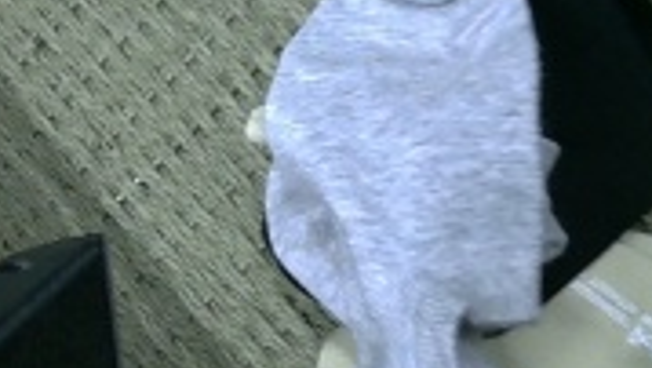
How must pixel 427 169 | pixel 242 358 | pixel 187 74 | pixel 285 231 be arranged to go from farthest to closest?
1. pixel 187 74
2. pixel 242 358
3. pixel 285 231
4. pixel 427 169

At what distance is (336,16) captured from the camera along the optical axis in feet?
0.710

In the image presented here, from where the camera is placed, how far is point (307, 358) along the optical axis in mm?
275

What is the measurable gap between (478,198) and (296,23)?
0.133 metres

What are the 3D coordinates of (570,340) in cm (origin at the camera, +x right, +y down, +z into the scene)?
(7.4, 4.7, 23.1)

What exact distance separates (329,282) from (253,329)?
0.060 m

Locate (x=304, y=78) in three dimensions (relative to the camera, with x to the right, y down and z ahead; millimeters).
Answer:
(-5, -28, 213)

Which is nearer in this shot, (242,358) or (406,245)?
(406,245)

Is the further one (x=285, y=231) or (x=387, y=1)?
(x=285, y=231)

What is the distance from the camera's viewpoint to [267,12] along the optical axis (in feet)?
0.979

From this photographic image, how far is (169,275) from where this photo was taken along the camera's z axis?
295mm

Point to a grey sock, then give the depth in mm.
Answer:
(417,176), 194 mm

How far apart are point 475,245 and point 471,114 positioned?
0.032 metres

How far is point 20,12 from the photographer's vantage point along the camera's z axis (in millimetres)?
329

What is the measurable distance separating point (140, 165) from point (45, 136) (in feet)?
0.136

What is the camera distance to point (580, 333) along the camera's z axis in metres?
0.231

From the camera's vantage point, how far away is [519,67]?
0.191 meters

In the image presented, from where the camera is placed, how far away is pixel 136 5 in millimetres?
315
